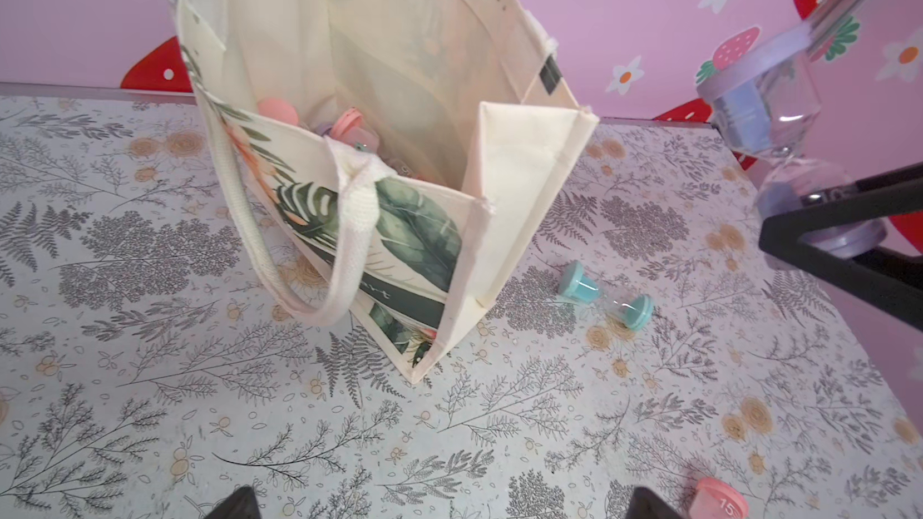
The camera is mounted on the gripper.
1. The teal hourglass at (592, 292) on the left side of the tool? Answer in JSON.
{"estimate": false}
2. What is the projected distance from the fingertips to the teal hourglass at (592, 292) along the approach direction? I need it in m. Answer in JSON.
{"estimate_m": 0.315}
